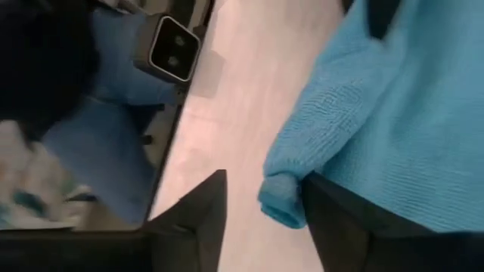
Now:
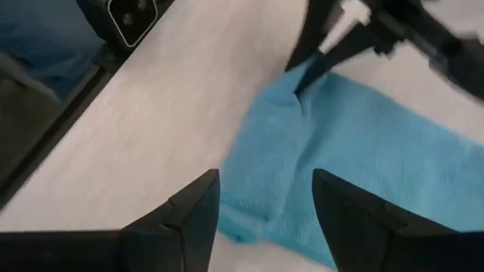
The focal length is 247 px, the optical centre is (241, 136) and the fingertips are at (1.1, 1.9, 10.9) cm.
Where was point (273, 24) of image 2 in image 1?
out of view
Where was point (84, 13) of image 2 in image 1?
[149, 73]
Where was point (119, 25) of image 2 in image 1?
[168, 70]
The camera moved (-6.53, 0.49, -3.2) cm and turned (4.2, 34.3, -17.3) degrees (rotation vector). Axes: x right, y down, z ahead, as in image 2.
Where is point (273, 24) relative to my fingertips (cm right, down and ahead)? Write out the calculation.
In image 1: out of view, so can't triangulate
Depth by eye ≈ 23.7 cm
Right of the camera ≈ 3.1 cm
Down from the camera ≈ -10.9 cm
From the fingertips = (right, down, depth) − fingertips = (3.1, -10.9, 23.7) − (1.1, 1.9, 10.9) = (2.0, -12.8, 12.8) cm
Between the fingers? no
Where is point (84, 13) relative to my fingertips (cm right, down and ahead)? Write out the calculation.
In image 1: (149, 73)
Lens distortion: small
Without the rotation = (149, 73) rotated by (-4.2, -34.3, 17.3) degrees = (-54, -4)
Disparity in x = -54 − 84 = -138 px
Pixels from centre = -54 − 241 = -295 px
Depth = (focal length × move right − pixels from centre × move ahead) ÷ disparity = (247 × (-6.53) − (-295) × (-3.2)) ÷ (-138) = (-1612.91 − 944) ÷ (-138) = -2556.91 ÷ (-138) = 18.5 cm
Right of the camera ≈ -12.0 cm
Down from the camera ≈ -9.4 cm
From the fingertips = (right, down, depth) − fingertips = (-12.0, -9.4, 18.5) − (1.1, 1.9, 10.9) = (-13.1, -11.3, 7.6) cm
Between the fingers? no
